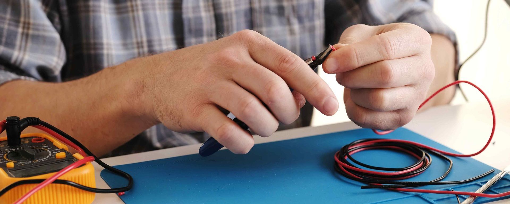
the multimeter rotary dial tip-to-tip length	3.7cm
